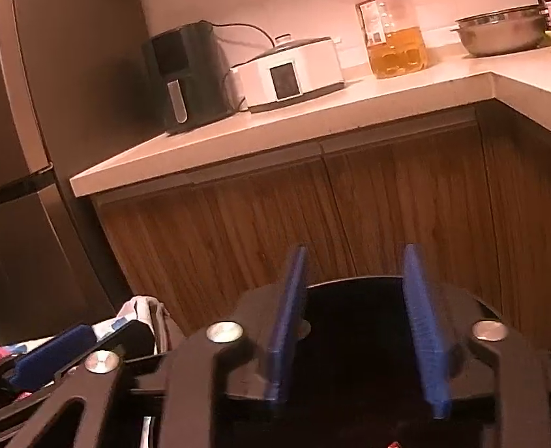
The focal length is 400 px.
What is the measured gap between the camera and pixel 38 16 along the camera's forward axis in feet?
2.680

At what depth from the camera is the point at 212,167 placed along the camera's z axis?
0.829 meters

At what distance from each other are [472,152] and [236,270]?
56.4 cm

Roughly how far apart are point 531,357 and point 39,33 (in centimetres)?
113.4

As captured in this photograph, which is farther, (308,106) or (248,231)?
(248,231)

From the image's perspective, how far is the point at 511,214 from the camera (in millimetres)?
670

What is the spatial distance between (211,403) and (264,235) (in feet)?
2.581

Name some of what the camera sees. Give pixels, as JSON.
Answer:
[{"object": "floral cloth", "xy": [128, 319]}]

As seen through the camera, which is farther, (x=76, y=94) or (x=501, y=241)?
(x=76, y=94)

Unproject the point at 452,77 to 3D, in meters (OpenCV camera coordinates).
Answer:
(0.307, -0.253, 0.624)

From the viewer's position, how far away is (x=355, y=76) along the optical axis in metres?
1.106

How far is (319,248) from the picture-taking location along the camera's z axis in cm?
83.4

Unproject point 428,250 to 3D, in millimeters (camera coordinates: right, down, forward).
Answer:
(305, 58, 773)

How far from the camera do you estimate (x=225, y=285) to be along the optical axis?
948 mm

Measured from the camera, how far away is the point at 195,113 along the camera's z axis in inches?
43.28

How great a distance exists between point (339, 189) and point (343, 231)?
9.0 cm

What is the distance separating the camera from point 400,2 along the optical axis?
882 millimetres
